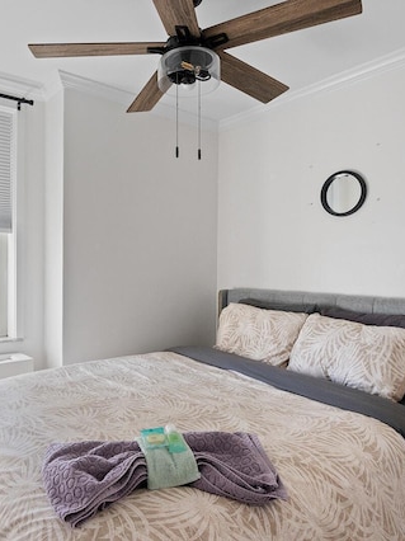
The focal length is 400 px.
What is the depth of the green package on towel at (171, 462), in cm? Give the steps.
Endpoints: (162, 434), (174, 487)
Actual size ≈ 15.8 cm
Size in the image = √((174 − 162)² + (487 − 434)²) = 54 px
Depth = focal length × actual size ÷ size in the image = 400 × 15.8 ÷ 54 = 117.0 cm
